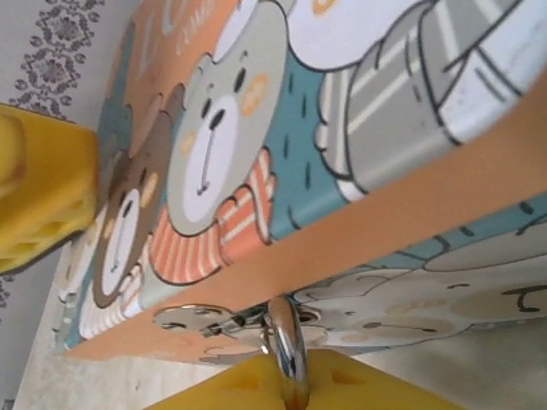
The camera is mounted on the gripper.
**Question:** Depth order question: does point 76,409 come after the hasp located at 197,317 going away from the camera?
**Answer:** yes

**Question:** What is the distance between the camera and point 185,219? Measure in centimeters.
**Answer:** 9.2

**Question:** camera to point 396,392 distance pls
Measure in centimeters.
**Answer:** 7.6

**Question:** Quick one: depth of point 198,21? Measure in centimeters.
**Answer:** 12.1

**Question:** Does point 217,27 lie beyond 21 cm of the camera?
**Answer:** no

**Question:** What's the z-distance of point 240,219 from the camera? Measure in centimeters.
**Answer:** 7.3

